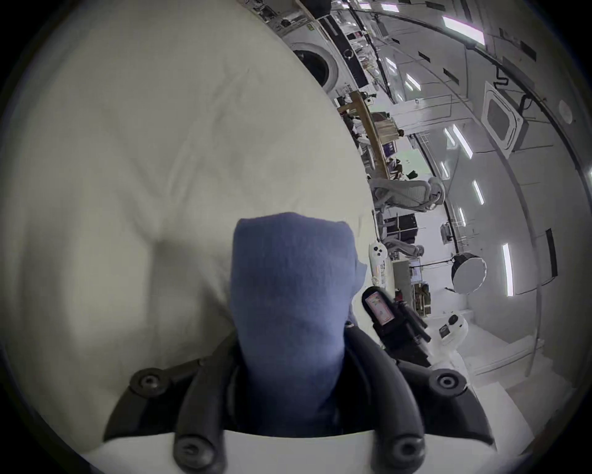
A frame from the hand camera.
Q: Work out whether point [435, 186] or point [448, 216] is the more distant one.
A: point [448, 216]
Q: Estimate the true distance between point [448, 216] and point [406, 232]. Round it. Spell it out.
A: one hundred sixty-three centimetres
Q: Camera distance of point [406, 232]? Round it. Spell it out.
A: five hundred fourteen centimetres
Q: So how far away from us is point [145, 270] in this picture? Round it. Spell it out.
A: seven centimetres
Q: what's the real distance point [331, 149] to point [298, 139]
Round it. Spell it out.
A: twenty centimetres
